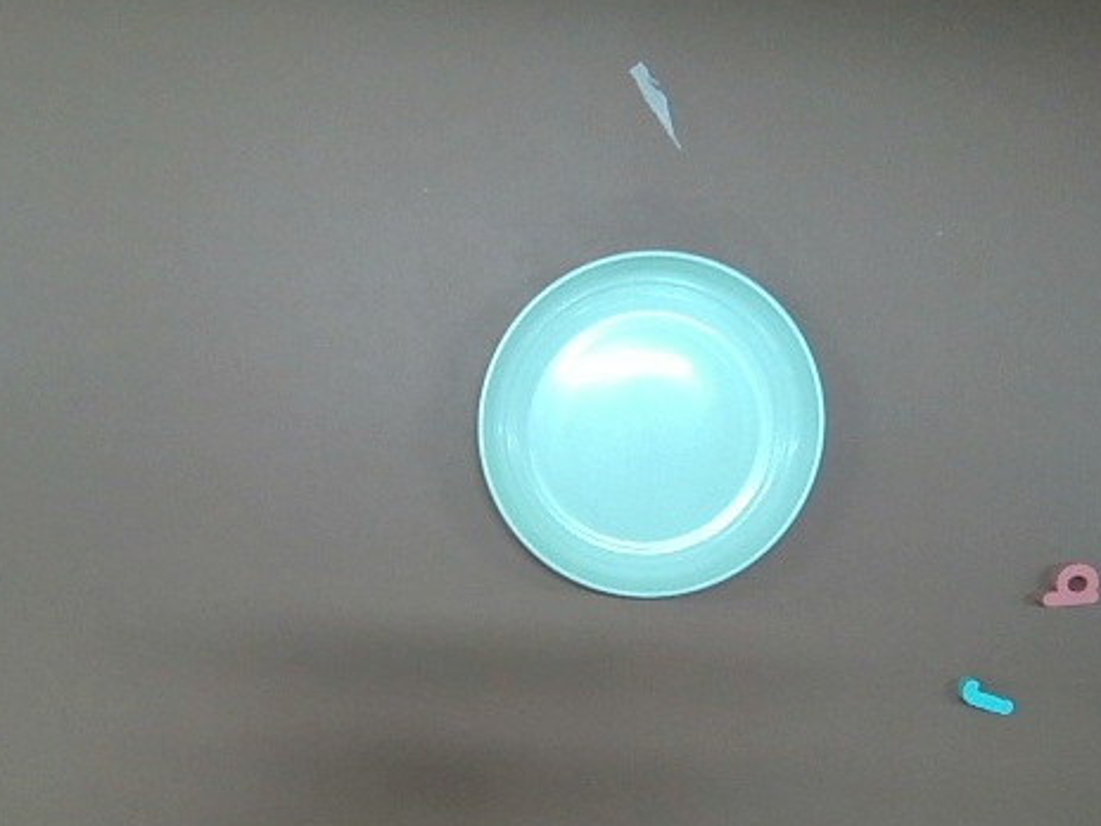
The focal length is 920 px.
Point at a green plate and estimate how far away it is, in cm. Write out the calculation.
Pixel: (648, 423)
Opposite edges: (527, 548), (775, 300)
Span in the image = √((775 − 527)² + (548 − 300)²) = 351 px
Real span ≈ 19.9 cm
Depth = focal length × real span / span in the image = 920 × 19.9 / 351 = 52.2 cm
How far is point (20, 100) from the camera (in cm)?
54.6
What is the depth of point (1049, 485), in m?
0.545
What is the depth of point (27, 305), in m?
0.559
